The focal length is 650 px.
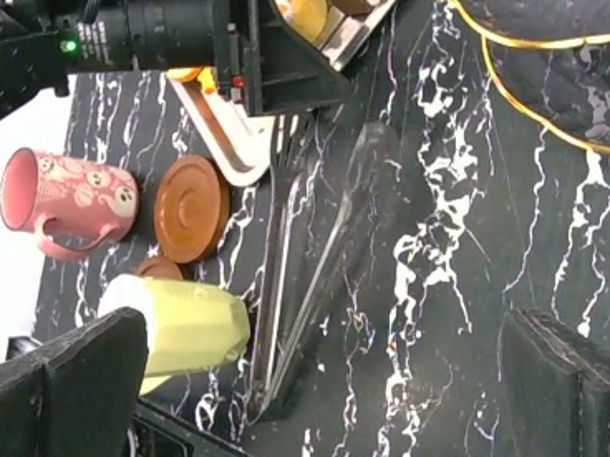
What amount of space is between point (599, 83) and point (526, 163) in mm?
68

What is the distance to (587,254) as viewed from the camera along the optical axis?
0.395m

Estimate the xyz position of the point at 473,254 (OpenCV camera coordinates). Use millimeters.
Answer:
(119, 18, 451)

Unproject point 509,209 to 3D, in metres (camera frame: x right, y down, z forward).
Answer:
(0.140, -0.013, 0.436)

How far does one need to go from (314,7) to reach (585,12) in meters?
0.311

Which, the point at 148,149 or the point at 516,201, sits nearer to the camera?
the point at 516,201

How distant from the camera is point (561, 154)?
16.37 inches

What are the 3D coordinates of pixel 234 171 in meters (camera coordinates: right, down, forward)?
(-0.066, -0.055, 0.634)

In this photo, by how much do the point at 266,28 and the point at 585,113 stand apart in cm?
21.9

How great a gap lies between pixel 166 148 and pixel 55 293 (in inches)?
10.83

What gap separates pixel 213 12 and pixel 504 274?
263 millimetres

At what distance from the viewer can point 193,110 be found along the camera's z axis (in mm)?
678

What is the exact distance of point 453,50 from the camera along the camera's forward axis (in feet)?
1.592

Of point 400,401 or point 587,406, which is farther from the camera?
point 400,401

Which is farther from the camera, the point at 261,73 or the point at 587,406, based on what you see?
the point at 261,73

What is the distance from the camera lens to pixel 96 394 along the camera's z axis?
12.0 centimetres

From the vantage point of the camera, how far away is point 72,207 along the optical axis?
26.97 inches

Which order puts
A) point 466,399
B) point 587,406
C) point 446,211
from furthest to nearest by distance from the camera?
1. point 446,211
2. point 466,399
3. point 587,406

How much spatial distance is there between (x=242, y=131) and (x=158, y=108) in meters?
0.155

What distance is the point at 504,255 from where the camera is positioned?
1.426 feet

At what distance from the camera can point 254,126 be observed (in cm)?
62.9

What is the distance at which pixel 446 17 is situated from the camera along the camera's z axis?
492mm

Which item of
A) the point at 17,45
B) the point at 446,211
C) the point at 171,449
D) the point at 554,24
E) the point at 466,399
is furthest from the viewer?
the point at 171,449
